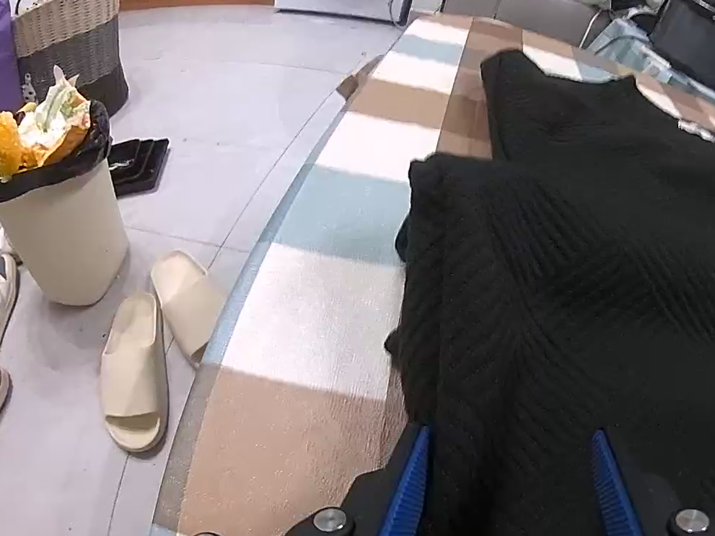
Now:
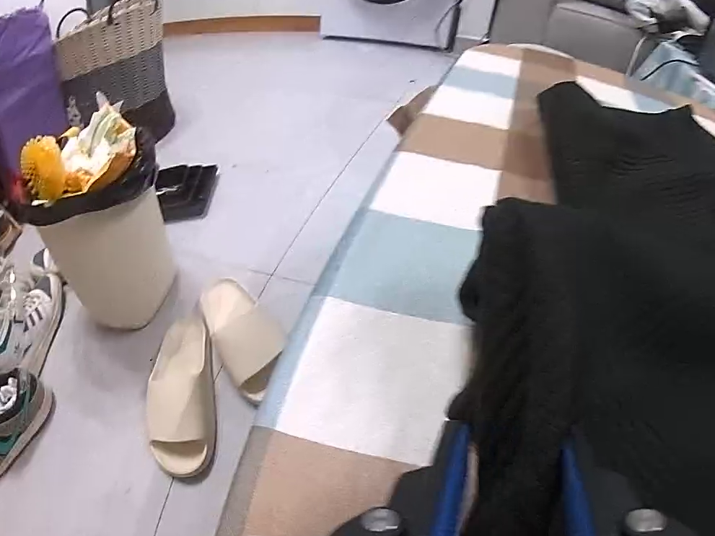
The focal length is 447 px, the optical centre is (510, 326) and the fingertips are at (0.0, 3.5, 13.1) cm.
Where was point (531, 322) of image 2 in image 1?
[456, 267]
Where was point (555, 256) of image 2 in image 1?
[482, 207]
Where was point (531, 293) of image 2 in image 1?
[455, 241]
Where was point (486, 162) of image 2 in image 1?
[428, 123]
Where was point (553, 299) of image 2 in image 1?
[479, 246]
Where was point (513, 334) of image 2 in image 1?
[436, 277]
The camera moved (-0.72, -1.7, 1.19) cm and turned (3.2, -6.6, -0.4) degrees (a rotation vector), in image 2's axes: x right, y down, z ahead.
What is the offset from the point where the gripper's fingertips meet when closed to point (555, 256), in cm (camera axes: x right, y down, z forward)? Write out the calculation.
Same point in image 1: (482, 207)
Lens distortion: too large to triangulate
Depth: about 16.4 cm
Right of the camera = (x - centre x) * depth / focal length = (555 - 510) * 16.4 / 447 = 1.7 cm
Down from the camera = (y - centre y) * depth / focal length = (256 - 326) * 16.4 / 447 = -2.6 cm
Offset = (right, down, depth) - fingertips = (1.7, -2.6, 16.4) - (0.0, 3.5, 13.1) = (1.7, -6.1, 3.3) cm
Between the fingers? no
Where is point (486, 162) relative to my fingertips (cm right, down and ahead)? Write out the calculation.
Same point in image 1: (428, 123)
Lens distortion: too large to triangulate
Depth: about 31.4 cm
Right of the camera: about -1.8 cm
Down from the camera: about -12.1 cm
Offset = (right, down, depth) - fingertips = (-1.8, -12.1, 31.4) - (0.0, 3.5, 13.1) = (-1.8, -15.6, 18.3) cm
Between the fingers? no
